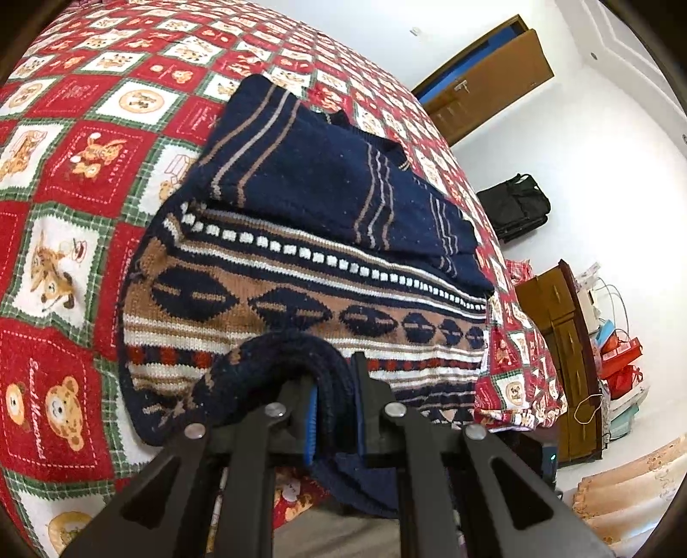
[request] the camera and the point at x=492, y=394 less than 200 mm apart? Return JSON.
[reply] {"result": false}
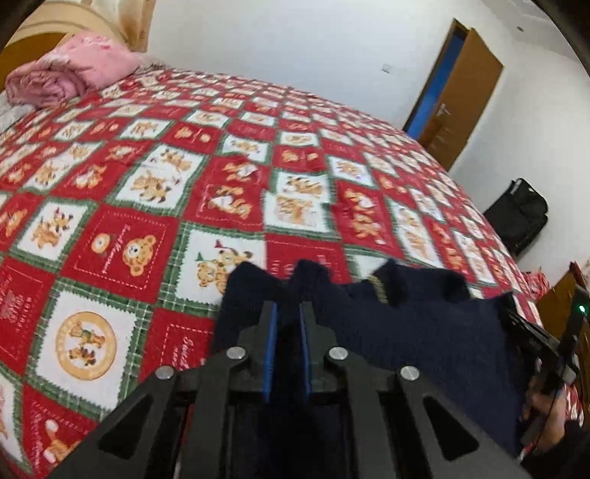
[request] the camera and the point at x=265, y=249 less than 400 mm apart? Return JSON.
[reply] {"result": true}
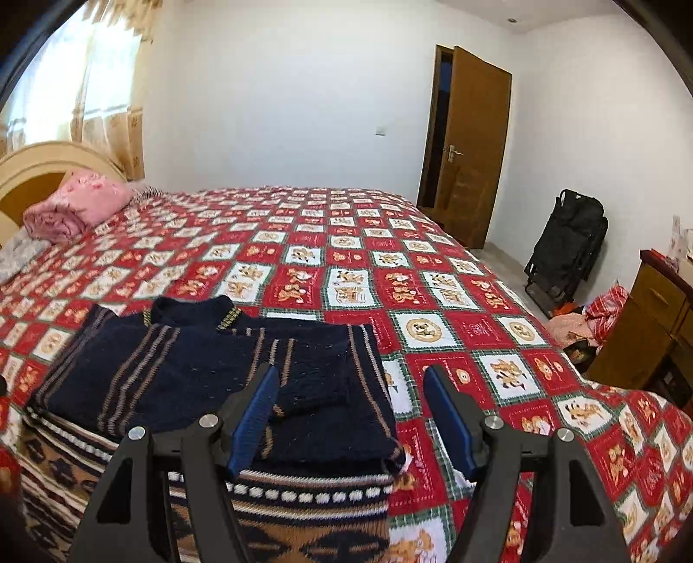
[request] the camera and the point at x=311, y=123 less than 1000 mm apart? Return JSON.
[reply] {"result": false}
